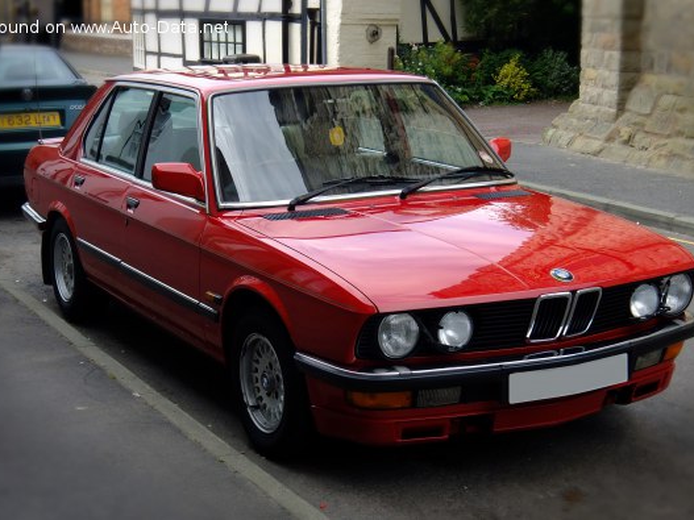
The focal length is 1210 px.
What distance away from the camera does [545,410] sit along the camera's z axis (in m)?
4.81

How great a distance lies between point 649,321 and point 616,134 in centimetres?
1131

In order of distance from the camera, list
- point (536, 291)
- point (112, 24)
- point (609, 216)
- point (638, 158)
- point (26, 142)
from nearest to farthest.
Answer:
point (536, 291) < point (609, 216) < point (26, 142) < point (638, 158) < point (112, 24)

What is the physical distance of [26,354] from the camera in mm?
6937

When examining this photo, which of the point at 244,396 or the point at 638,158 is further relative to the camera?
the point at 638,158

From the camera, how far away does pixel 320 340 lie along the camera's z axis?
474cm

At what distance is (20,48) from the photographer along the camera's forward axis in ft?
41.7

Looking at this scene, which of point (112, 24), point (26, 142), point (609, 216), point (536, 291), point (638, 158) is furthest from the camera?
point (112, 24)

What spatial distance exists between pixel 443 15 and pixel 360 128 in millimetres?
21407

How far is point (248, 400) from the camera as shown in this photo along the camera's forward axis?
17.7 feet

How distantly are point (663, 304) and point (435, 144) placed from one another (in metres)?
1.71

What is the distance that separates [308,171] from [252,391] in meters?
1.14

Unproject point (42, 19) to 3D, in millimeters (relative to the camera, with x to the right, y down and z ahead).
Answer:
(-3823, -3029, 15243)

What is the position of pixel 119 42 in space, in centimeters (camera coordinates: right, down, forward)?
(-801, -764, 4263)

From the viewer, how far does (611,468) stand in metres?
5.11

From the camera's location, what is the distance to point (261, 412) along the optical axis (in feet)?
17.6

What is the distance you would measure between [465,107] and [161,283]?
18303 mm

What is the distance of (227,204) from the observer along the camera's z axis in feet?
18.8

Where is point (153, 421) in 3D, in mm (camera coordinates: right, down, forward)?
(-904, 756, 5660)

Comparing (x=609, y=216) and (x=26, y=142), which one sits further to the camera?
(x=26, y=142)

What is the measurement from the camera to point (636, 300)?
16.6 feet

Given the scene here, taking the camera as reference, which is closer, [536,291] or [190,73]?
[536,291]

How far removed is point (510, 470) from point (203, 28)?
74.9ft
